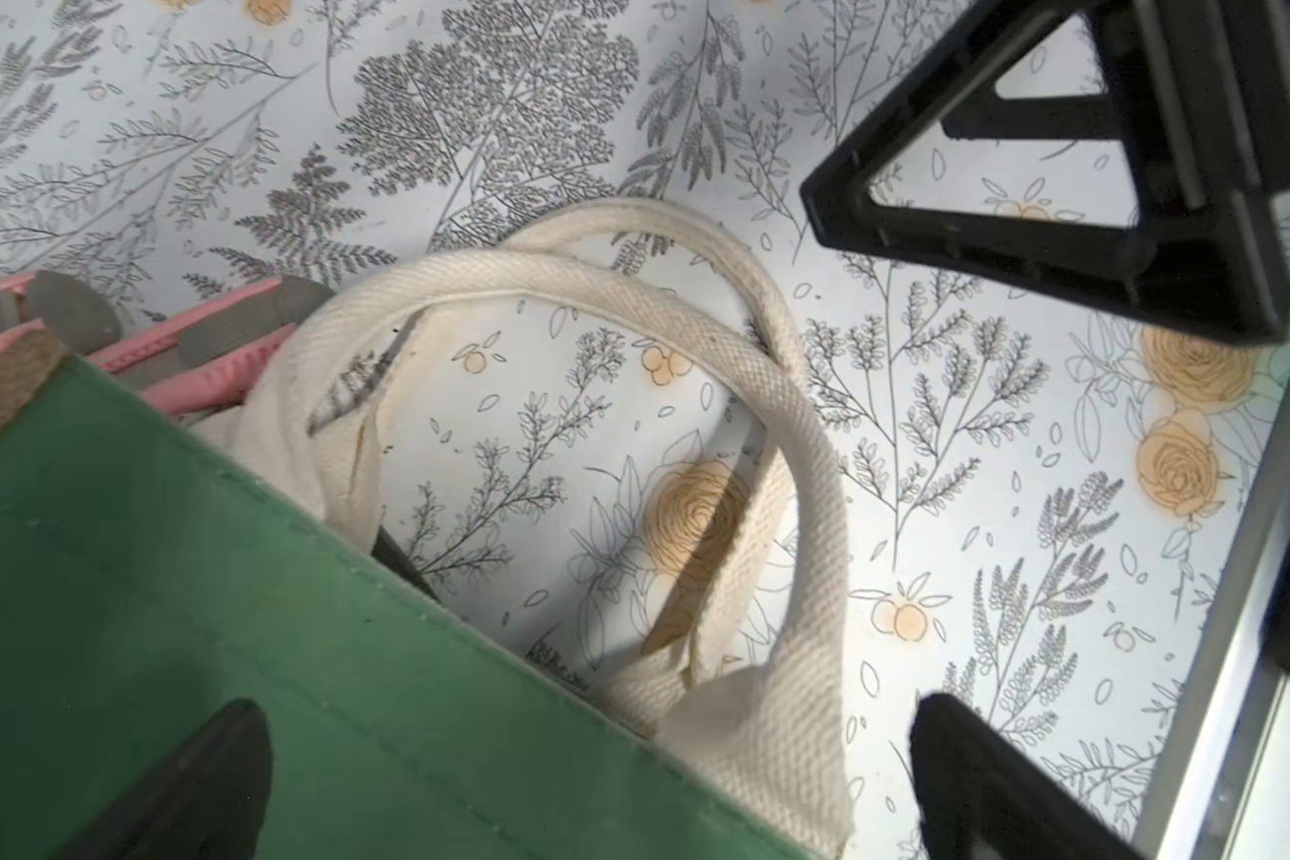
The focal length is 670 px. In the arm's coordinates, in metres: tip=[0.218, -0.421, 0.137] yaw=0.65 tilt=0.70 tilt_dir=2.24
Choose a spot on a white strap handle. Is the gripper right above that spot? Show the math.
White strap handle: pixel (778, 758)
Going straight down, the gripper lands at: (586, 609)
Offset right in the image ≈ 0.039 m
Offset up in the image ≈ -0.017 m
Image right, in the arm's axes = (cos(yaw), sin(yaw)) = (cos(0.65), sin(0.65)) = (0.796, 0.605)
Image up, in the arm's axes = (-sin(yaw), cos(yaw)) = (-0.605, 0.796)
Move = offset right × image right + offset up × image up = 0.039 × (0.796, 0.605) + (-0.017) × (-0.605, 0.796) = (0.041, 0.010) m
Goal = tip + move = (0.218, -0.421) + (0.041, 0.010) = (0.259, -0.411) m
Length of the move = √(0.041² + 0.010²) = 0.042 m
Lined up (within 0.02 m)? 0.042 ≥ 0.02, so no
